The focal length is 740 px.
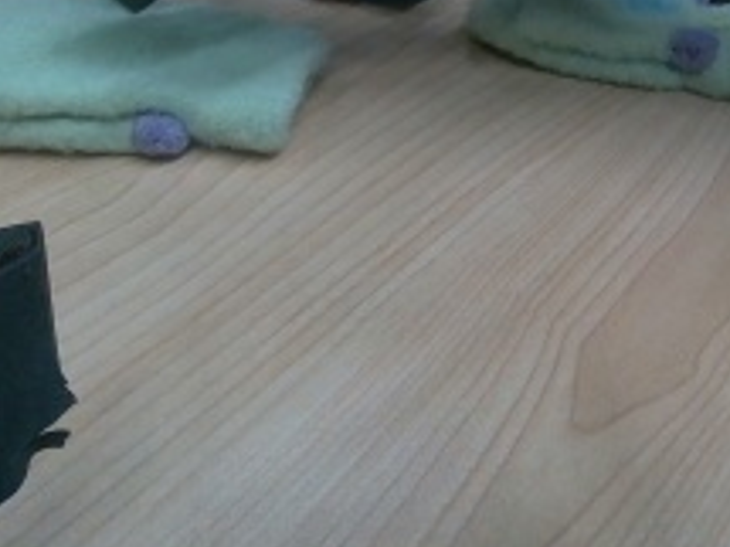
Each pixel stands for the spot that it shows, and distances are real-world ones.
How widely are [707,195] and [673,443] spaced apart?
92 millimetres

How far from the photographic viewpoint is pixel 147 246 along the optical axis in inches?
7.18

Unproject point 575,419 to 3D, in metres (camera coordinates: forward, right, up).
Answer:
(0.154, 0.043, -0.030)

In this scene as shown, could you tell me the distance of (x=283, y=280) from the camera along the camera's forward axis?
0.18 meters

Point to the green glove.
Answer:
(127, 79)

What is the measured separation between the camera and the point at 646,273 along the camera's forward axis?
187mm

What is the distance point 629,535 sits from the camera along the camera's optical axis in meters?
0.14

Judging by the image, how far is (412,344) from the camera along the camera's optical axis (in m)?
0.17

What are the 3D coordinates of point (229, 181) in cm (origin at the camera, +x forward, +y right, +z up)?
(20.4, -3.8, 2.6)

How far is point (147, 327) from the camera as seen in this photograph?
6.42 inches

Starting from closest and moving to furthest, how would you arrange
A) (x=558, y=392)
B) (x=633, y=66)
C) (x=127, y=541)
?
(x=127, y=541), (x=558, y=392), (x=633, y=66)

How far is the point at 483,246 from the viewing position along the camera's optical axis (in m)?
0.19

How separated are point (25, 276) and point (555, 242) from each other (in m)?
0.14

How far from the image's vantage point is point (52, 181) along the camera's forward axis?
0.20 meters

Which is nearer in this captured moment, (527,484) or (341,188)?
(527,484)

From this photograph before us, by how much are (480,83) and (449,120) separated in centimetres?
2.8

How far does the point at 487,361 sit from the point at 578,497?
34 mm

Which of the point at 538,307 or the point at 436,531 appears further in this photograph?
the point at 538,307
